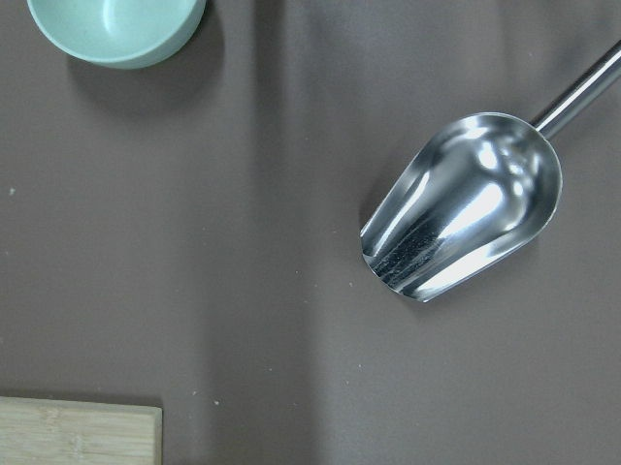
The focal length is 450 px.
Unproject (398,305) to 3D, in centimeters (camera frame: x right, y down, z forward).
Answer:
(6.7, 5.8, 34.7)

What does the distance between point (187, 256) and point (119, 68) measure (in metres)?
0.15

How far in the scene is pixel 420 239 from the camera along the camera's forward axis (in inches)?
12.99

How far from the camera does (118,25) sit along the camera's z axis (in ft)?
1.21

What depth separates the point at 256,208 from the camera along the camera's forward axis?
1.178ft

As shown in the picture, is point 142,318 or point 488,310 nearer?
point 488,310

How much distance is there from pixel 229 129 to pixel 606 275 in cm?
31.0

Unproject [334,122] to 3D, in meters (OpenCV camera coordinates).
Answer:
(0.018, -0.086, 0.356)

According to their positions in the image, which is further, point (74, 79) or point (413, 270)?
point (74, 79)

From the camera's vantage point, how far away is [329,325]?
351 mm

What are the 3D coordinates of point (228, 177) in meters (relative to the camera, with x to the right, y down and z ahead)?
(-0.067, -0.043, 0.362)

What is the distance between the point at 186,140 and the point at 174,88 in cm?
4.5

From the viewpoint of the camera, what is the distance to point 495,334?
1.113ft

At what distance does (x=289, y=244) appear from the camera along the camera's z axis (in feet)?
1.17

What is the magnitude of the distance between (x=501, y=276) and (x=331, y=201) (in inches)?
5.57

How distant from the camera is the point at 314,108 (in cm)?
35.7

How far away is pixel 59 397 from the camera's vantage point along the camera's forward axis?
14.54 inches

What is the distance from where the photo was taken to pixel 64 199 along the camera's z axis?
37.5 cm

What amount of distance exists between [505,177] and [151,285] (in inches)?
11.16

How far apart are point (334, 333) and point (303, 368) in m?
0.04

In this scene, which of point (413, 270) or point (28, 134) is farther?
point (28, 134)
